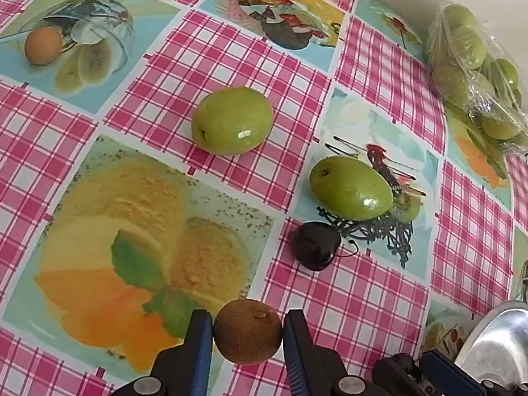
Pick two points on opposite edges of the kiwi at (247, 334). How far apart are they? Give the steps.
True size ≈ 2.4 cm
Edge pixels: (247, 298), (247, 365)
Size in the image = 365 - 298 = 67 px
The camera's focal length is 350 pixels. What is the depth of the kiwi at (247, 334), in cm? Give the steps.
Distance from the camera = focal length · true size / size in the image = 350 · 2.4 / 67 = 12.5 cm
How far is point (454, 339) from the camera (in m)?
0.226
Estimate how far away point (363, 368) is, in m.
0.196
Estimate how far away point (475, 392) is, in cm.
14.3
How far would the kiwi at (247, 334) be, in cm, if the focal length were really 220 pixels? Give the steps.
Distance from the camera = focal length · true size / size in the image = 220 · 2.4 / 67 = 7.9 cm
